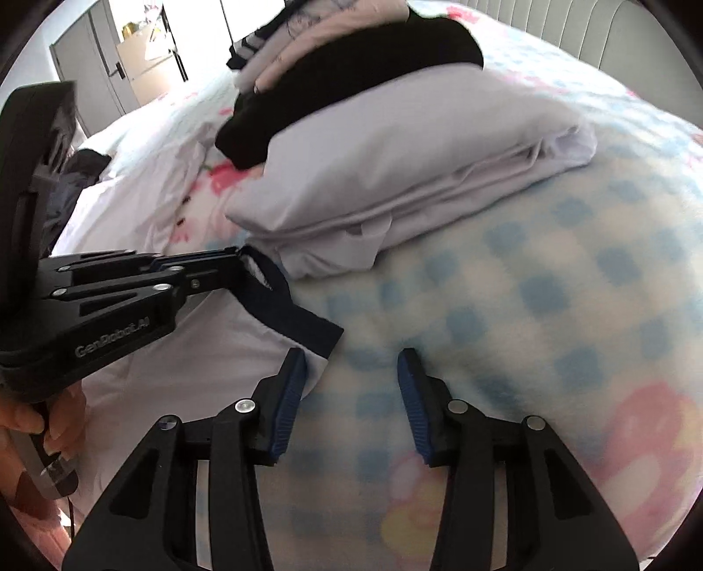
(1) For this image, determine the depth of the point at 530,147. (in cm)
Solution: 8.6 cm.
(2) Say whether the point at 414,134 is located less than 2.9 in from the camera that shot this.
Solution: No.
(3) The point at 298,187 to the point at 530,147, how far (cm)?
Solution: 10.6 cm.
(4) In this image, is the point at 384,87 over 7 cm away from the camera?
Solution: Yes.
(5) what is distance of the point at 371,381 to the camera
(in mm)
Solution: 98 mm.
